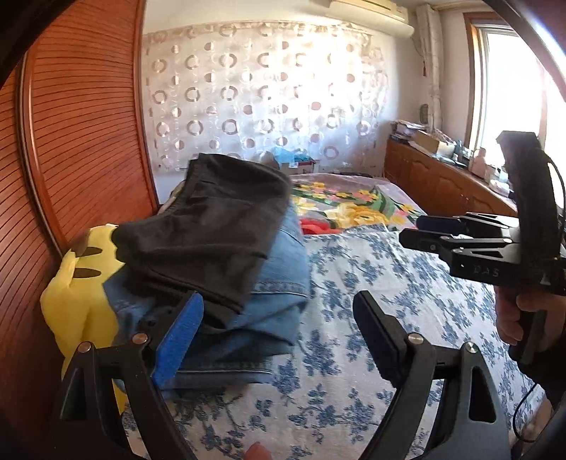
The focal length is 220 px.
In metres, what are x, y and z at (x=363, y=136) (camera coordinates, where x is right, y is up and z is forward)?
(0.846, 0.991, 1.863)

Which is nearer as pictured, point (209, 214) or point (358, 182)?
point (209, 214)

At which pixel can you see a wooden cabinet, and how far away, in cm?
(442, 180), 130.3 cm

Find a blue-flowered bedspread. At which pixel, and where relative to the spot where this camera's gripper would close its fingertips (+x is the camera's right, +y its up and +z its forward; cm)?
(330, 330), offset (6.3, -7.5, 10.8)

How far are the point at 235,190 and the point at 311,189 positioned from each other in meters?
1.04

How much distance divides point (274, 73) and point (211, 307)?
199.6 centimetres

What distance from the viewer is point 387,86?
1.57m

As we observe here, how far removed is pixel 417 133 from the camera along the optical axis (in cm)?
153.0

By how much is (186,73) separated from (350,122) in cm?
156.2

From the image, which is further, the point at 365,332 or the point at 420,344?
the point at 365,332

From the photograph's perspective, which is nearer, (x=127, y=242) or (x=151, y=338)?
(x=151, y=338)

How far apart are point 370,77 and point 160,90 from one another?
1932 millimetres

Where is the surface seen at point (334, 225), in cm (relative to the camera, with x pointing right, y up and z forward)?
(24.9, 5.6, 92.8)

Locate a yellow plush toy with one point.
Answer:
(77, 294)

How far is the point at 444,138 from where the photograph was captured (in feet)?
4.37

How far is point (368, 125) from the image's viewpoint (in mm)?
1796

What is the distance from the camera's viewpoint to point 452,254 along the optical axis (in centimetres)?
12.2

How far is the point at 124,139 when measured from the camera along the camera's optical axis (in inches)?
29.09

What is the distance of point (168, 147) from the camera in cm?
176.1

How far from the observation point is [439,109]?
4.532 feet
